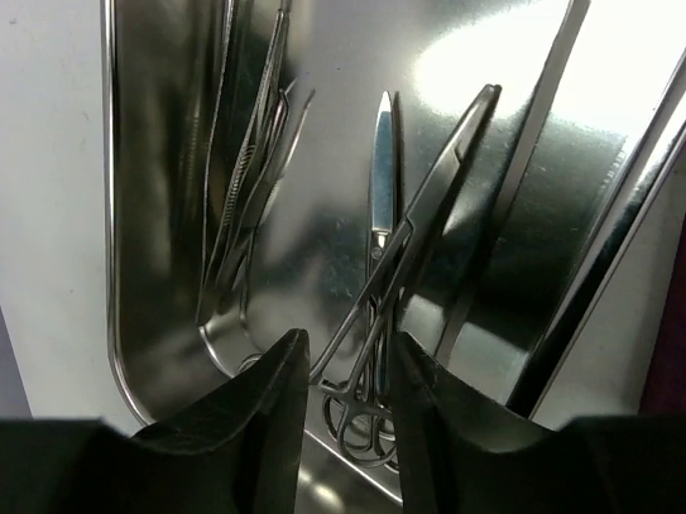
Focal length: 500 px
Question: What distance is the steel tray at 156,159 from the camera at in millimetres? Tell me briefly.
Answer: Looks like 196 millimetres.

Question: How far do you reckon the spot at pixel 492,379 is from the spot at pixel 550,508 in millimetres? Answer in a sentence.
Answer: I get 125 millimetres.

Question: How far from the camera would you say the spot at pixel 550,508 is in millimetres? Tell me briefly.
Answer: 38 millimetres.

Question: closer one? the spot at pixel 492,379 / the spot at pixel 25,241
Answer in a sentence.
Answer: That's the spot at pixel 492,379.

